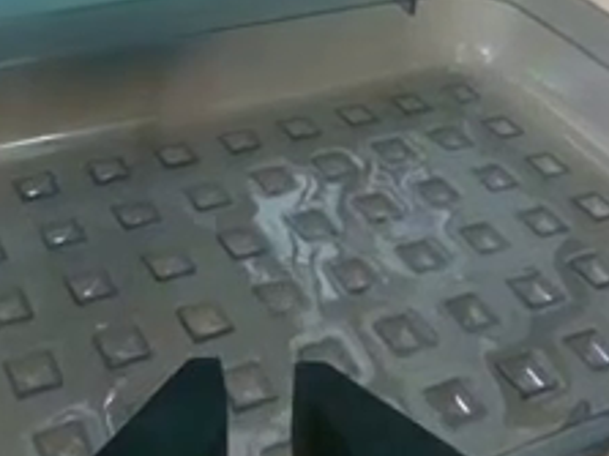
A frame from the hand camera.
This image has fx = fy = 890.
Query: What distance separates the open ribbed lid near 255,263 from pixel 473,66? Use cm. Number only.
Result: 10.4
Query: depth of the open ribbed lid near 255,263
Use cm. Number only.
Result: 18.7
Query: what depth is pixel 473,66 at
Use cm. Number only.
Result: 25.6
